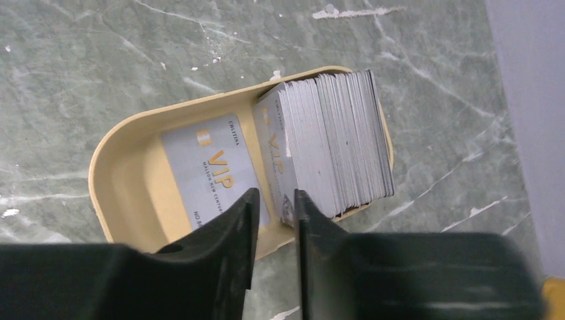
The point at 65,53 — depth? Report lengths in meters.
0.179
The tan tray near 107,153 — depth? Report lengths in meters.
0.161
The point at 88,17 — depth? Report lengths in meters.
0.184
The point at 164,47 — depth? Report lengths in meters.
0.200
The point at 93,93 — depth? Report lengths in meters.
0.184
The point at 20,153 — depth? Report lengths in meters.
0.169
